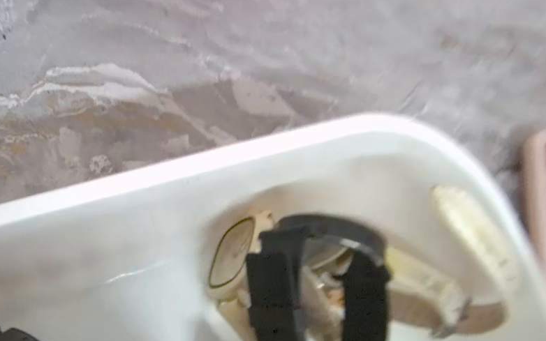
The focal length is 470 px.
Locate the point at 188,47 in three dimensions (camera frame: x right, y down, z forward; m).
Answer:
(-0.043, -0.055, 0.235)

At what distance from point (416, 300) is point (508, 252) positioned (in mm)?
33

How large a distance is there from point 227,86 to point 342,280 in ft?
0.350

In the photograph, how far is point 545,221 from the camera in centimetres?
27.3

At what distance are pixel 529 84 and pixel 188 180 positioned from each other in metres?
0.264

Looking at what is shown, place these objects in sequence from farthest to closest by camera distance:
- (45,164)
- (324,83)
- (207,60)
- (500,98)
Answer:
1. (500,98)
2. (324,83)
3. (207,60)
4. (45,164)

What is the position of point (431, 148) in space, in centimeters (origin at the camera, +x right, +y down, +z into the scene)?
(5.2, -0.5, 17.7)

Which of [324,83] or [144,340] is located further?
[324,83]

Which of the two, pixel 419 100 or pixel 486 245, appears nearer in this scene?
pixel 486 245

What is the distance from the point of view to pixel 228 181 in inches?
6.14

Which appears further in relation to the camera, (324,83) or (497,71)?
(497,71)

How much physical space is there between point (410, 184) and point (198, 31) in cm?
12.5

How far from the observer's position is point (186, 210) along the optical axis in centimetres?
16.1

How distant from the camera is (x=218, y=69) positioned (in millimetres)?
237

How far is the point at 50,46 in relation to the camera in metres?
0.205

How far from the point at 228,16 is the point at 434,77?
0.124m

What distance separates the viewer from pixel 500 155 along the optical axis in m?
0.297

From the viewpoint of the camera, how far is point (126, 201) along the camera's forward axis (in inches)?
5.21

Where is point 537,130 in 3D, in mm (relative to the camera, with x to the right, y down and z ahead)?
(151, -19, 319)

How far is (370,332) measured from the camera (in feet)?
0.568

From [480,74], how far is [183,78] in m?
0.184

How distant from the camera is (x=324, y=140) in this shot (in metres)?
0.164

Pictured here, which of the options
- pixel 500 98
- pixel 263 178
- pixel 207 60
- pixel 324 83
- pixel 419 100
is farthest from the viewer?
pixel 500 98
